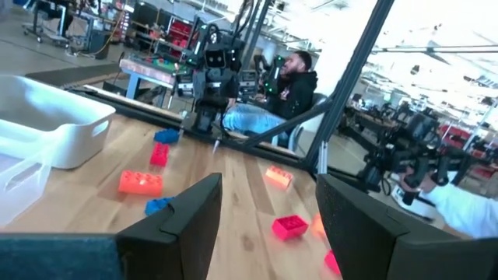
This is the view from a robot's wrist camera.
To put the blue block @ x=152, y=203 where the red block @ x=289, y=226 is, should it go right or left in the photo?
Right.
Can you tell me whether the gripper should move up or down in the image to get away from the red block @ x=289, y=226?
Up.
